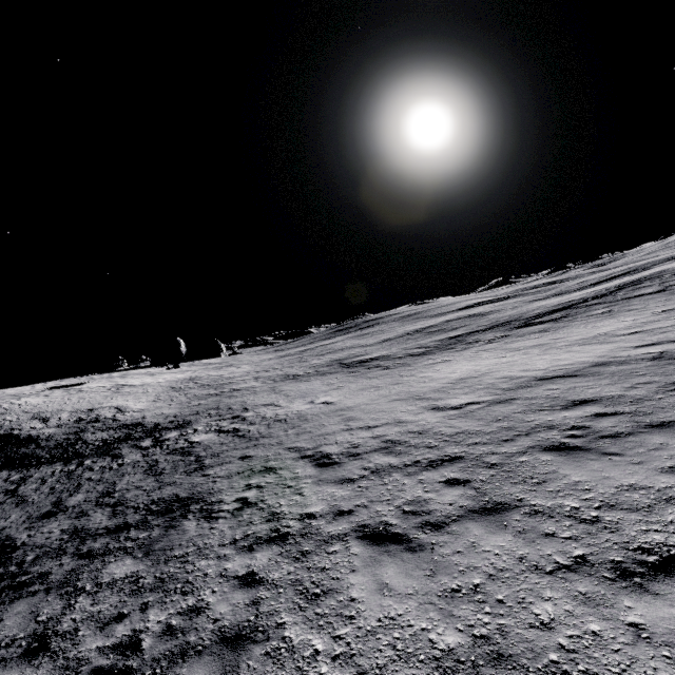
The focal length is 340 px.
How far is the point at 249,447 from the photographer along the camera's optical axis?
13.6m

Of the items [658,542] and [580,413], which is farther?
[580,413]

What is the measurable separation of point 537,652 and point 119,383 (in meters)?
57.4

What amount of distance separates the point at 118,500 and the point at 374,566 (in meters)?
10.8

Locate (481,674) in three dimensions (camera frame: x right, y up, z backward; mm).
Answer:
(1368, -3202, -3207)

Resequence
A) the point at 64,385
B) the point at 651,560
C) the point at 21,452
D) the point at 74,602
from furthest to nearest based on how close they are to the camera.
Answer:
the point at 64,385, the point at 21,452, the point at 74,602, the point at 651,560

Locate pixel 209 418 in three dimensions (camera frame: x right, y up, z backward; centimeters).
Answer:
(-811, -511, -2136)

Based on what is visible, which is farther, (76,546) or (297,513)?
(76,546)

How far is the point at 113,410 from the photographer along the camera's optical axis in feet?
99.3

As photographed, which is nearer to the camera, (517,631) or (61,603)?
(517,631)

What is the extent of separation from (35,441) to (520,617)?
32.0 metres

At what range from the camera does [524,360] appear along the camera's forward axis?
15.6m

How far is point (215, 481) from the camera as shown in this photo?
35.6 ft

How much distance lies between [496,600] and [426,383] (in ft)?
41.6

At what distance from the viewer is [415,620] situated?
3.97 meters

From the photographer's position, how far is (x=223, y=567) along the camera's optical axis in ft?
20.2

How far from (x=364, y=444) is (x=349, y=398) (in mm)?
7222

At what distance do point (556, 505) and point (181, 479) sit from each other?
1145 cm

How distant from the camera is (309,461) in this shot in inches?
401

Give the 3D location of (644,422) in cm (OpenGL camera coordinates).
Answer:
(634, -175, -696)

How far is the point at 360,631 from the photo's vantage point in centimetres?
404

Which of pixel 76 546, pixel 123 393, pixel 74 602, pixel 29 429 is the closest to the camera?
pixel 74 602

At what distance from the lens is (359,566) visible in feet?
16.8
